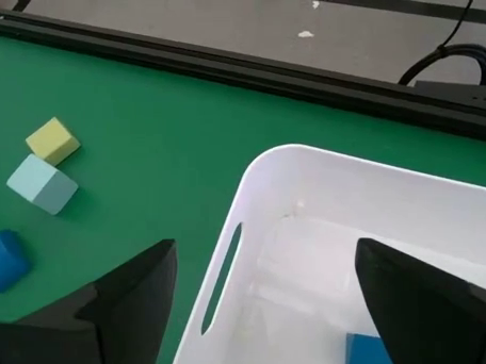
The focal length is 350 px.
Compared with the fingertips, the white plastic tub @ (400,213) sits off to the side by 3 in to the right.
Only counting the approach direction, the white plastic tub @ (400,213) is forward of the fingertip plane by 3 in.
